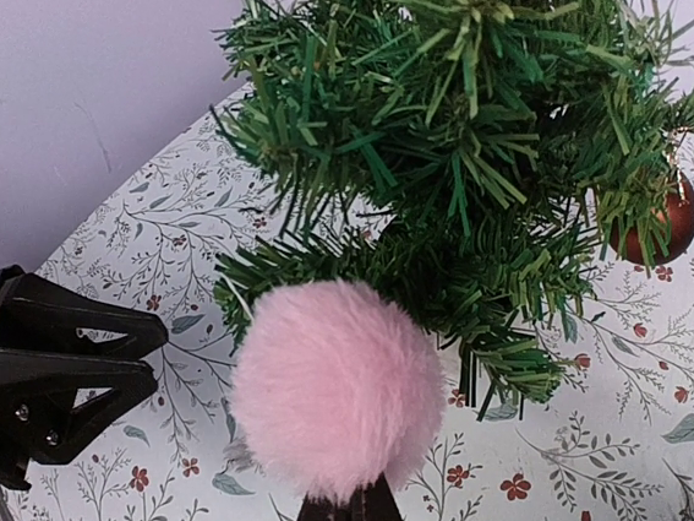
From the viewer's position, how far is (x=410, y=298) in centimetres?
12.7

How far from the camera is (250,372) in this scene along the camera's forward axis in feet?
0.273

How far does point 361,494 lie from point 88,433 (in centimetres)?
14.3

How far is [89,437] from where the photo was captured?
15.2 centimetres

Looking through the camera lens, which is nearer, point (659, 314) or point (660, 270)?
point (659, 314)

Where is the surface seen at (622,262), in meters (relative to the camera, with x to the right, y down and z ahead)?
(0.214, 0.002, 0.276)

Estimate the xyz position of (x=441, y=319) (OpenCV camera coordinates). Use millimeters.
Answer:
(30, 18, 128)

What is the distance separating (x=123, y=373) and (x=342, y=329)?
10.7cm

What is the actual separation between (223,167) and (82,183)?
0.808ft

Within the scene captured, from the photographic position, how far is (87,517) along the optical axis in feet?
0.768

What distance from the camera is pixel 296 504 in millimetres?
225

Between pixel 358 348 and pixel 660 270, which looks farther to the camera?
pixel 660 270

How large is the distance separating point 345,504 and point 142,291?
14.21 inches

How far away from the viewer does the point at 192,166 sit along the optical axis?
49.3cm

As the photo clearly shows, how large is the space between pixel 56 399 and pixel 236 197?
30.6 centimetres

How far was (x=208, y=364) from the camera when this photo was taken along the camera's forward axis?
0.996 ft

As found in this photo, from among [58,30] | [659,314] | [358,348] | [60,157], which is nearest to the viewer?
[358,348]

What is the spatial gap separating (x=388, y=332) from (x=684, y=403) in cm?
25.4

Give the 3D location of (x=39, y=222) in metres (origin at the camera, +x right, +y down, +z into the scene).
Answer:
(-0.437, -0.054, 0.481)

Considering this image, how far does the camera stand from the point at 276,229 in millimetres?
382

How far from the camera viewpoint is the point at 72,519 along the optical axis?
234mm

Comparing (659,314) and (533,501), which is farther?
(659,314)

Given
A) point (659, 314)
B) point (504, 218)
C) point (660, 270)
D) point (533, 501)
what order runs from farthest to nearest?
point (660, 270) > point (659, 314) > point (533, 501) > point (504, 218)
